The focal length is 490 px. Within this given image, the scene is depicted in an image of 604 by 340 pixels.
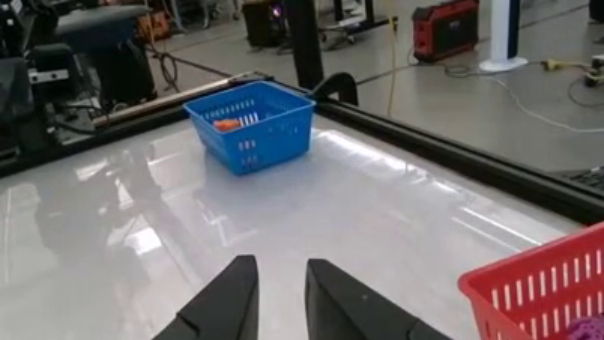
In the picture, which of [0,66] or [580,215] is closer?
[580,215]

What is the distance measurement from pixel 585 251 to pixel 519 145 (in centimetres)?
201.5

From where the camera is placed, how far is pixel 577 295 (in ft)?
0.907

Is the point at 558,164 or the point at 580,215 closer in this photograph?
the point at 580,215

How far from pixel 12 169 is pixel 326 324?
2.071ft

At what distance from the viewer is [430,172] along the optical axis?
45.8cm

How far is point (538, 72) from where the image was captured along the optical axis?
2856 millimetres

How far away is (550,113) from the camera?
93.50 inches

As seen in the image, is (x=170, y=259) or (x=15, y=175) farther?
(x=15, y=175)

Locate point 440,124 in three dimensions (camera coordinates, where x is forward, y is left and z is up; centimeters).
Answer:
(242.9, -64.1, 21.2)

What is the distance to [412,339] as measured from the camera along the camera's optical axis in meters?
0.070

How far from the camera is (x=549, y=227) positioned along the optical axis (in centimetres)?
37.1

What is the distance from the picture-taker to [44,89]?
0.550 metres

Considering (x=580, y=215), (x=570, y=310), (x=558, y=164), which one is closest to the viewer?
(x=570, y=310)

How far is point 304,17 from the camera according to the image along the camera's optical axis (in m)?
2.430

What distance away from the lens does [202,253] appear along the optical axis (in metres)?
0.381

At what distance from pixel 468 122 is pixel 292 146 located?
204.0cm

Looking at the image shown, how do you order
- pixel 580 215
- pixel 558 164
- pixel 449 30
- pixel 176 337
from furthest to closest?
1. pixel 449 30
2. pixel 558 164
3. pixel 580 215
4. pixel 176 337

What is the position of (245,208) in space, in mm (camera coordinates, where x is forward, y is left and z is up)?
(438, 51, -34)

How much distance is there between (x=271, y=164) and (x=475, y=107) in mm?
2213

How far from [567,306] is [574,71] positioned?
2.888 metres

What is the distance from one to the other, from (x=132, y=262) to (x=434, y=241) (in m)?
0.232

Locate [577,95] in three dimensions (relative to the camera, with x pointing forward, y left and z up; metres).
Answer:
(2.522, -1.286, 0.346)
